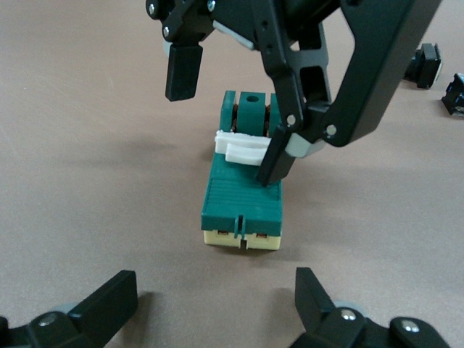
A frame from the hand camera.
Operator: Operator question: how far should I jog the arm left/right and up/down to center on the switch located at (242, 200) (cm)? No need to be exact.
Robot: 1 centimetre to the right, 5 centimetres up.
